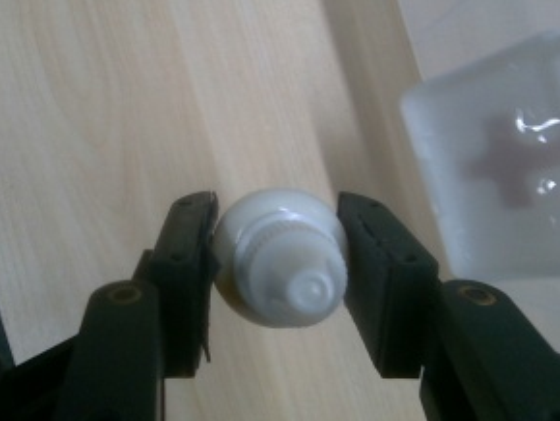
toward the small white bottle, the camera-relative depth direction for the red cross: closer
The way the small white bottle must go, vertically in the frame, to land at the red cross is up.
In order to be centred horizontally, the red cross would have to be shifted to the left.
